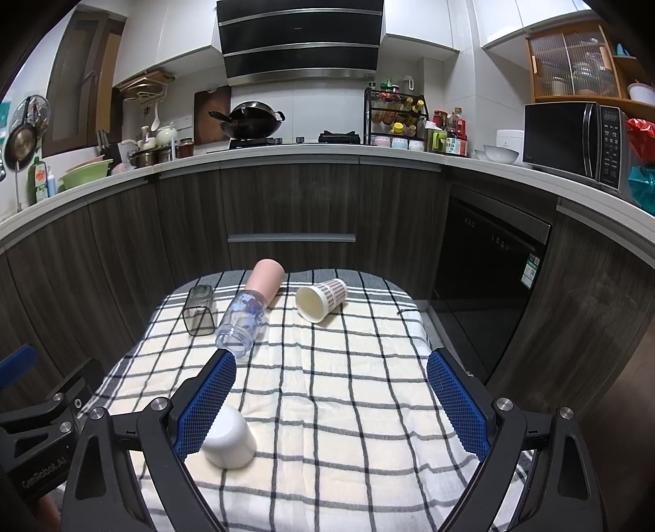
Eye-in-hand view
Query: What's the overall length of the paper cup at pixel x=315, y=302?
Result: 10.1 centimetres
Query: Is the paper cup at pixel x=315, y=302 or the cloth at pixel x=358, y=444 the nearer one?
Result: the cloth
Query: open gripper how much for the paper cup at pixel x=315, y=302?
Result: 5.9 centimetres
